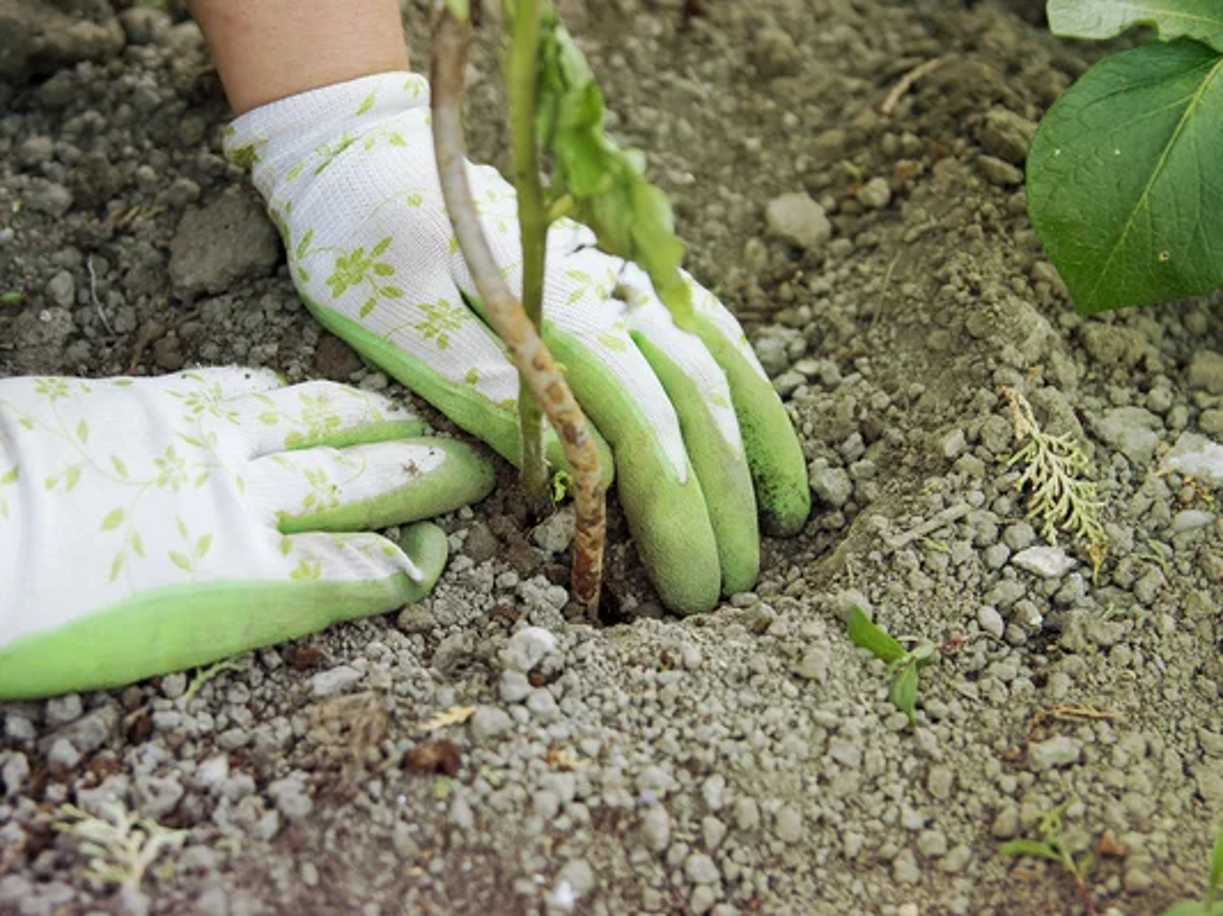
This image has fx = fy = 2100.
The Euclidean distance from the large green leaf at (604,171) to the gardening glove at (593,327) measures 5.2 inches.
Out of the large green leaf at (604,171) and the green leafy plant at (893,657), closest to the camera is the large green leaf.
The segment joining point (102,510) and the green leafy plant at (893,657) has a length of 9.0 inches.
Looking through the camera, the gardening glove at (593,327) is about 25.1 inches away.
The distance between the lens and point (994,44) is 30.6 inches.
